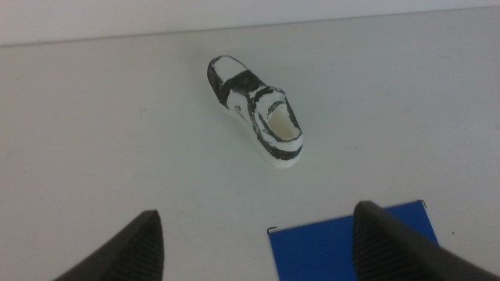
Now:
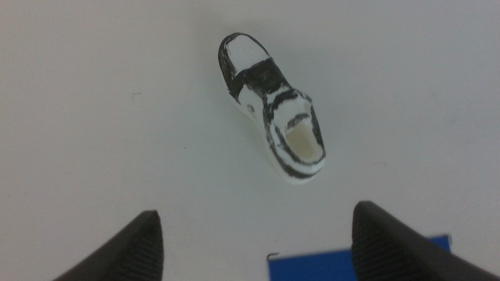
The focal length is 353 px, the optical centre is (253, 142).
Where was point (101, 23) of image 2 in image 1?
[113, 63]
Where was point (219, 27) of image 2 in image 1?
[207, 57]
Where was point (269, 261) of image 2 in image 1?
[269, 233]
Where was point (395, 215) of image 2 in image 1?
[372, 187]
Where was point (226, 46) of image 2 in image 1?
[213, 65]
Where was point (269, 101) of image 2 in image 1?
[251, 97]
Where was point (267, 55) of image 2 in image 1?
[246, 68]
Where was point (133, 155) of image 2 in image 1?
[146, 158]
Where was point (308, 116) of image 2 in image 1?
[284, 103]
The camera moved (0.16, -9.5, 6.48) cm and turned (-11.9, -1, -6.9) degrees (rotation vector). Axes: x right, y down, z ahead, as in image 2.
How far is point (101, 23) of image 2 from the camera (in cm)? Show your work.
Same point in image 1: (113, 63)
Lens distortion: small
Corrected for the turn = (113, 63) rotated by (11.9, 1, 6.9) degrees = (125, -36)
Disparity in y = -36 − 23 = -59 px
Pixels from centre = -36 − 142 = -178 px
Depth = (focal length × move down − pixels from centre × move ahead) ÷ disparity = (353 × (-9.5) − (-178) × 6.48) ÷ (-59) = (-3353.5 − (-1153.44)) ÷ (-59) = -2200.06 ÷ (-59) = 37.3 cm
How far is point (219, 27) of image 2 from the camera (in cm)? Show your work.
Same point in image 1: (207, 57)
Lens distortion: small
Corrected for the turn = (207, 57) rotated by (11.9, 1, 6.9) degrees = (226, -31)
Disparity in y = -31 − 27 = -58 px
Pixels from centre = -31 − 142 = -173 px
Depth = (focal length × move down − pixels from centre × move ahead) ÷ disparity = (353 × (-9.5) − (-173) × 6.48) ÷ (-58) = (-3353.5 − (-1121.04)) ÷ (-58) = -2232.46 ÷ (-58) = 38.5 cm
